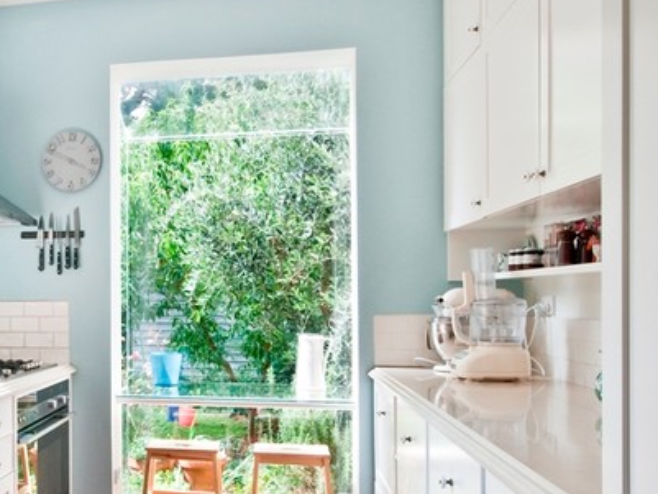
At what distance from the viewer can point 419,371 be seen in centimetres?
318

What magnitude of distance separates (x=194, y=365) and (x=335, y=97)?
1.50m

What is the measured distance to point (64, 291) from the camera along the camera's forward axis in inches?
126

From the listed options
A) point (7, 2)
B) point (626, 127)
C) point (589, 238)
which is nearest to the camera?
point (626, 127)

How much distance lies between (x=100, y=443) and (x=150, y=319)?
0.68 metres

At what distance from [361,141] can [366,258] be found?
1.81 ft

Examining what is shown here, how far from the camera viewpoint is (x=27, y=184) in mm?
3220

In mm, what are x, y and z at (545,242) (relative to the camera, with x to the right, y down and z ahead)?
(803, -3, 3019)

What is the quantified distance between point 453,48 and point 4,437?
2.50 metres

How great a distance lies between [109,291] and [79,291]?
16 cm

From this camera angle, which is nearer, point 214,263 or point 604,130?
point 604,130

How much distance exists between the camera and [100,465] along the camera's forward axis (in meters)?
3.16

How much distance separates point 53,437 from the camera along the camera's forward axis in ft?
9.39

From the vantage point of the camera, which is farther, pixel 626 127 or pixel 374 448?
pixel 374 448

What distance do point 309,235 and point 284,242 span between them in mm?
123

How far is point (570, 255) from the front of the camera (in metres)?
2.54

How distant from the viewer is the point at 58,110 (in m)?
3.27

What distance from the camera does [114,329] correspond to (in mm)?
3230

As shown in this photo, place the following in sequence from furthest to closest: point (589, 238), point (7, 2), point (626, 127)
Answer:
point (7, 2), point (589, 238), point (626, 127)

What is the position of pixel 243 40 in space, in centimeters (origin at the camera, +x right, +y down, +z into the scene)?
(-45, -100, 338)

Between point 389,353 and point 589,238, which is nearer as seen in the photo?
point 589,238

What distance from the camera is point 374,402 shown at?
10.7 feet

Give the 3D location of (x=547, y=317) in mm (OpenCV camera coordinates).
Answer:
(818, 299, 3019)
